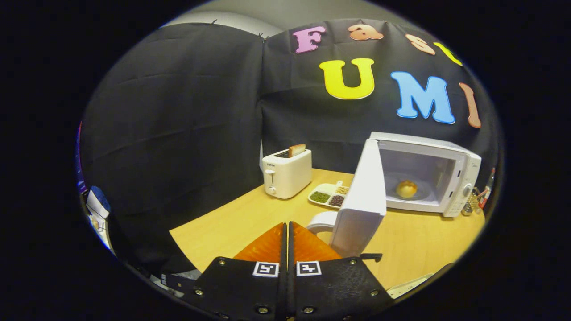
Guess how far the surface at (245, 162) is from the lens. 91.9 centimetres.
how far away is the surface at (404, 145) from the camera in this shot 27.7 centimetres.
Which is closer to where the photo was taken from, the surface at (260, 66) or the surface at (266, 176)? The surface at (266, 176).
